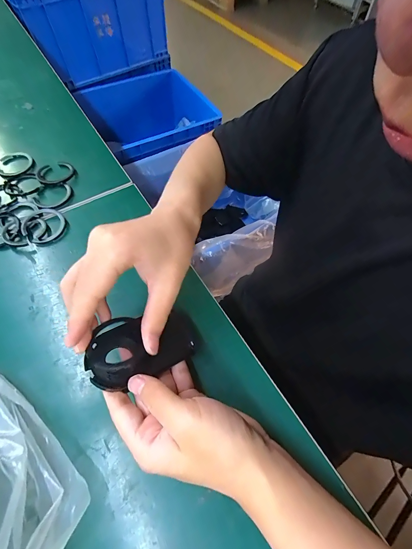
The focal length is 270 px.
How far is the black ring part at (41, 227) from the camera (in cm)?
33.7
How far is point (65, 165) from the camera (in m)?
0.379
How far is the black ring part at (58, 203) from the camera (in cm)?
36.5
